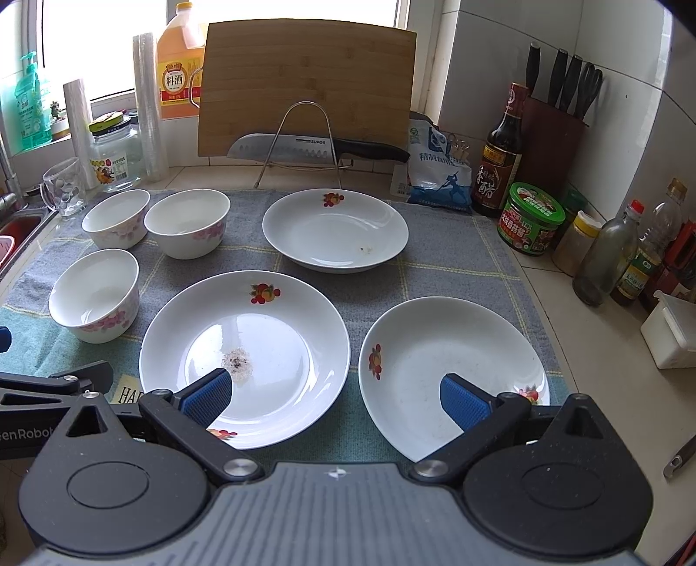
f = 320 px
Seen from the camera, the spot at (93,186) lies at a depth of 0.49 metres.
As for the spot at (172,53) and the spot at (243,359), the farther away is the spot at (172,53).
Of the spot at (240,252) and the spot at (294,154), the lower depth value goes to the spot at (240,252).
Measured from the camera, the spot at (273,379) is 0.27 metres away.
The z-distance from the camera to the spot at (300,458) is 0.23 metres.
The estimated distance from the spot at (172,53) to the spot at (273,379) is 0.61 metres.
